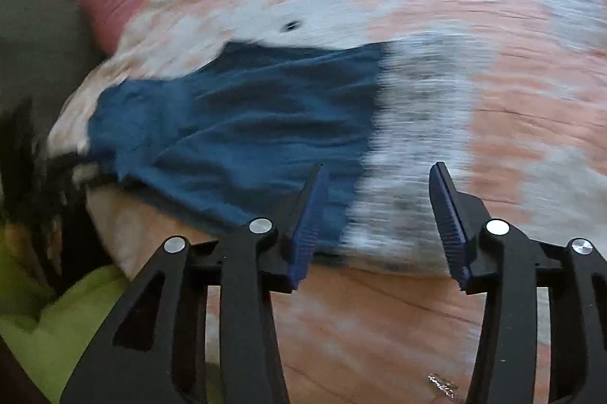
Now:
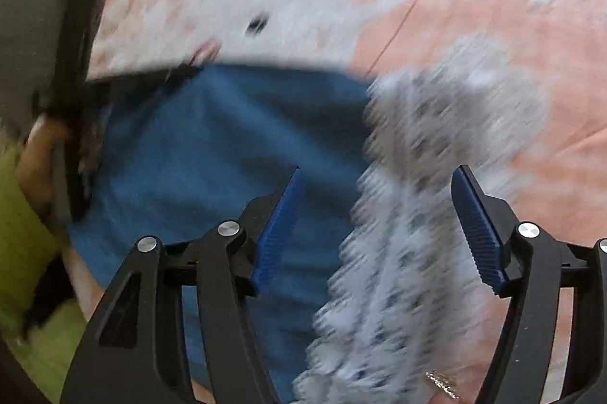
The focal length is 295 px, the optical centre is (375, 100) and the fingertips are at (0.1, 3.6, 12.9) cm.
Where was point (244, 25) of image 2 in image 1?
[278, 27]
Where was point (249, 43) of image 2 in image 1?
[286, 37]
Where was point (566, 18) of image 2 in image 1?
[513, 8]
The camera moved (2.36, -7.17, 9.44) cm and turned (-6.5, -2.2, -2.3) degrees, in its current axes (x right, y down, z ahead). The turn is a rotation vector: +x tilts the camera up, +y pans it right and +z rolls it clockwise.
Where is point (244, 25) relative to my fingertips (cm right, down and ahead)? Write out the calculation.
Same point in image 1: (278, 27)
Lens distortion: too large to triangulate
Estimated depth ≈ 29.5 cm
Right of the camera ≈ -14.4 cm
Down from the camera ≈ -8.3 cm
From the fingertips = (right, down, depth) - fingertips = (-14.4, -8.3, 29.5) - (0.1, 3.6, 12.9) = (-14.5, -11.9, 16.6) cm
Would closing now pinch that exact spot? no
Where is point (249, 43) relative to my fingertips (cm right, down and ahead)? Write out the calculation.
Same point in image 1: (286, 37)
Lens distortion: too large to triangulate
Estimated depth ≈ 26.8 cm
Right of the camera ≈ -12.4 cm
Down from the camera ≈ -5.6 cm
From the fingertips = (right, down, depth) - fingertips = (-12.4, -5.6, 26.8) - (0.1, 3.6, 12.9) = (-12.5, -9.2, 13.9) cm
Would closing now pinch that exact spot? no
